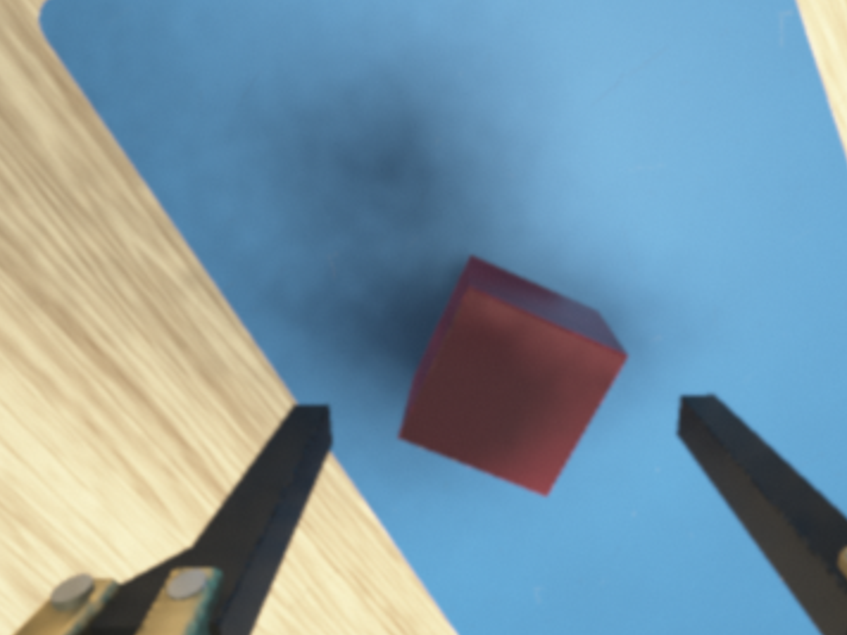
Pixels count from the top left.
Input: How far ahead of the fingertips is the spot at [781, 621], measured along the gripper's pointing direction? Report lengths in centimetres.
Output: 6
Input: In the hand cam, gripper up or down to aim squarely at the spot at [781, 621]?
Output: down
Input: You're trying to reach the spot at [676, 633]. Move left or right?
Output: right
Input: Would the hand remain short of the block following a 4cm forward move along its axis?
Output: Nope.
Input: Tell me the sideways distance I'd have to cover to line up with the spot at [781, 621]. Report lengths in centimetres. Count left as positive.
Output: -13
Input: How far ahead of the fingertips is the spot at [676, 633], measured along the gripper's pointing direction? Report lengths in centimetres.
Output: 7
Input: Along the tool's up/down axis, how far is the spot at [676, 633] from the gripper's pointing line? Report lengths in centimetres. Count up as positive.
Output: -15
